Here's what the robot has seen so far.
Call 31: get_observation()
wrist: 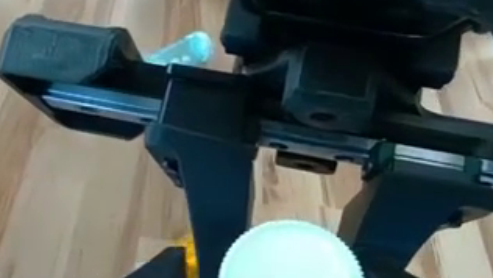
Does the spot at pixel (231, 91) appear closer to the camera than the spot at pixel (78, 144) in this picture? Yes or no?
yes
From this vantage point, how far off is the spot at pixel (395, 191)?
0.136 m
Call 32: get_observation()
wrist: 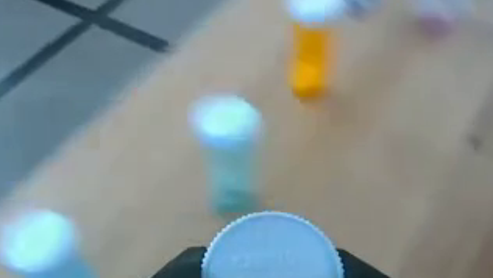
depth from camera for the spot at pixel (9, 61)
1.837 m
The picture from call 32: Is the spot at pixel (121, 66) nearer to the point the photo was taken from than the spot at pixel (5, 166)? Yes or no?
no
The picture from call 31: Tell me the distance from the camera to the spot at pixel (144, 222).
0.353 m
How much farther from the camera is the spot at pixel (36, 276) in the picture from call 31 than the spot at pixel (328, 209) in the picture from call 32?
0.052 m
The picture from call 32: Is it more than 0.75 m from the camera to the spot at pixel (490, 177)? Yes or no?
no
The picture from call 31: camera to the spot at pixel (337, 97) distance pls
0.131 m
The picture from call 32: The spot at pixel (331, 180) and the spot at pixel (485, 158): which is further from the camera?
the spot at pixel (485, 158)
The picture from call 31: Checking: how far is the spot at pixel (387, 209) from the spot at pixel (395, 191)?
0.006 m
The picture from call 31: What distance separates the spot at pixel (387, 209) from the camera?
0.138 m
